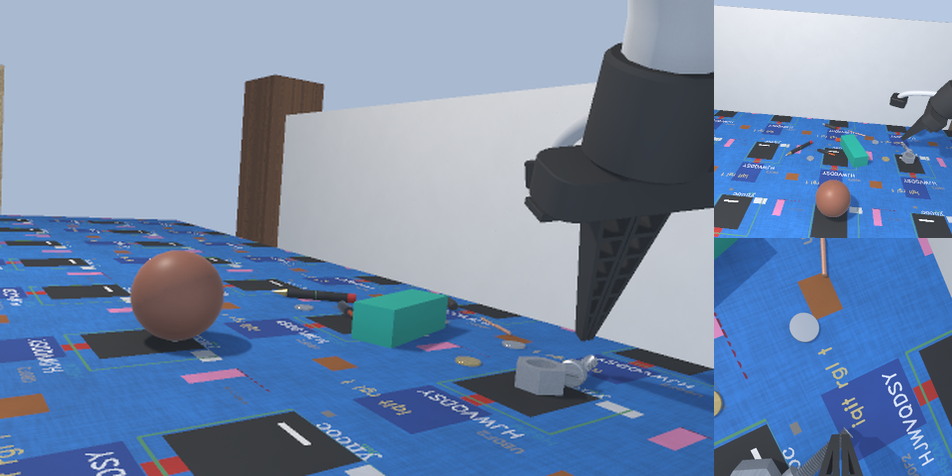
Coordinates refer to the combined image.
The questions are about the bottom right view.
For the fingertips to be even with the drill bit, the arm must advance 8 centimetres.
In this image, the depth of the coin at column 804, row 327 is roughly 13 centimetres.
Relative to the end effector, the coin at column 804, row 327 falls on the left.
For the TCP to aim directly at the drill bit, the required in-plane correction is 1 centimetre left and 10 centimetres up.
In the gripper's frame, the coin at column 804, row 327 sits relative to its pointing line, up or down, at 5 centimetres up.
